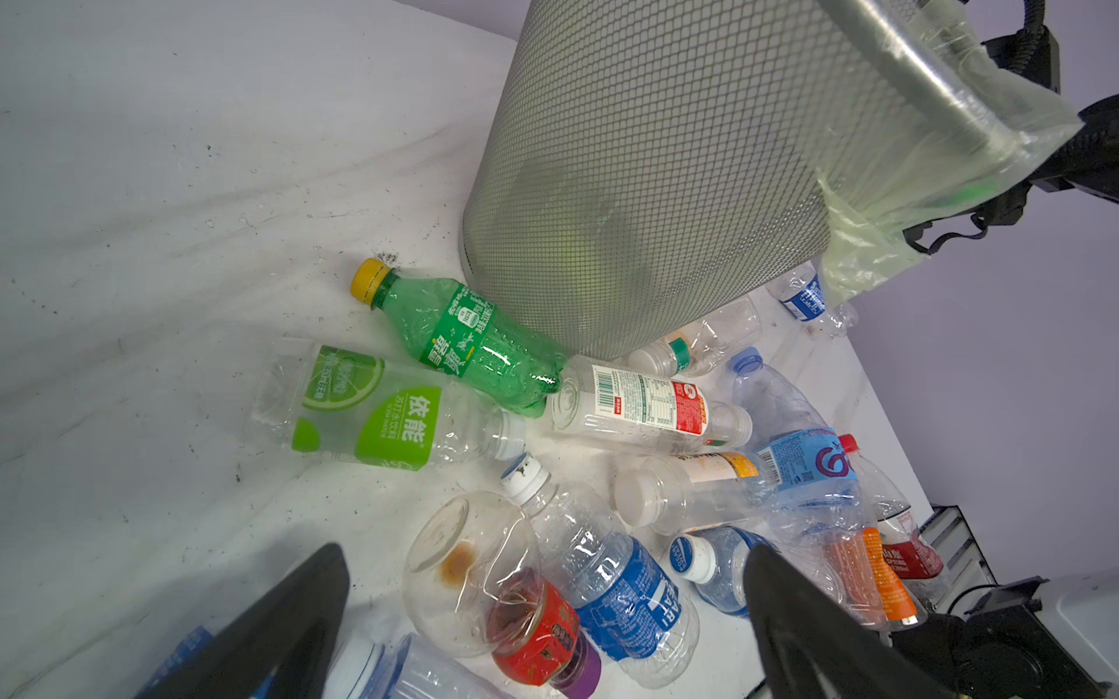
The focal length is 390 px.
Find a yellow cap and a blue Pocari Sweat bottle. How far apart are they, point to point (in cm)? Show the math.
Yellow cap: pixel (375, 270), depth ≈ 26.9 cm
Blue Pocari Sweat bottle: pixel (635, 615), depth ≈ 24.8 cm
Gap across the image ≈ 27.0 cm
Depth gap = 26.9 − 24.8 = 2.1 cm
Straight-line distance = √(gap across the image² + depth gap²) = √(27.0² + 2.1²) = 27.1 cm
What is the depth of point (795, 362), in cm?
55.3
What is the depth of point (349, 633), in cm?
23.1
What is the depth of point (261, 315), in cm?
26.7
